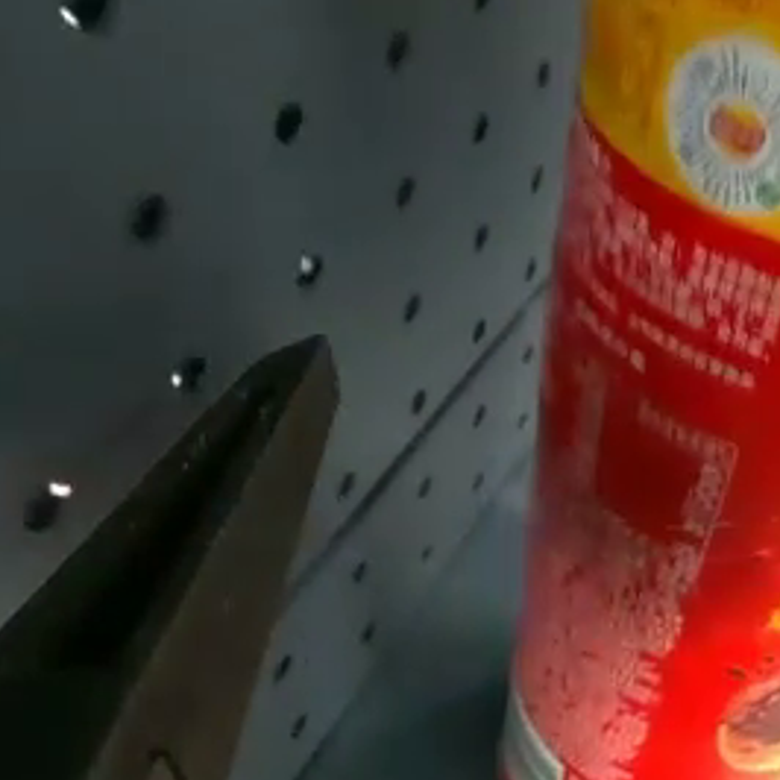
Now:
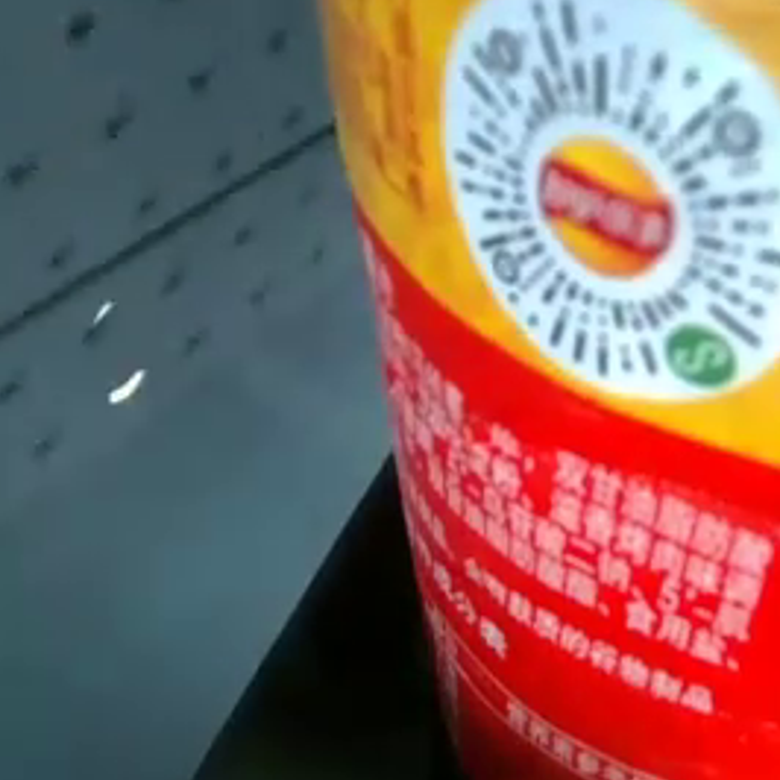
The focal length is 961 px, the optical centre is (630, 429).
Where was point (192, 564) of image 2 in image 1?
hidden
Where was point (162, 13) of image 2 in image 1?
[532, 105]
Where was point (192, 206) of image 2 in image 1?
[510, 324]
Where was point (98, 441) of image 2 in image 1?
[423, 613]
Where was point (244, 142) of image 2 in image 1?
[551, 245]
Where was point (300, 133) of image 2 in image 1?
hidden
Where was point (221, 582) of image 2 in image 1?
hidden
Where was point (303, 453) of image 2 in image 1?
hidden
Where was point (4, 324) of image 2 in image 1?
[374, 491]
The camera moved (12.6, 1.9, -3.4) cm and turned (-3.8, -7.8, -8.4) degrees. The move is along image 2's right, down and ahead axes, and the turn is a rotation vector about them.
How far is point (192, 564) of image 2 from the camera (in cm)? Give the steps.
In image 1: hidden, so can't triangulate
Depth ≈ 24.6 cm
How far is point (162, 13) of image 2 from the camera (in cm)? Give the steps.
In image 1: (532, 105)
Lens distortion: small
Corrected for the turn = (532, 105) rotated by (3.8, 7.8, 8.4) degrees = (716, 31)
Parallax in x = 716 − 162 = 554 px
Pixels from centre = 716 − 630 = 86 px
Depth = (focal length × move right − pixels from centre × move ahead) / parallax = (961 × 12.6 − 86 × (-3.4)) / 554 = (12108.6 − (-292.4)) / 554 = 12401 / 554 = 22.4 cm
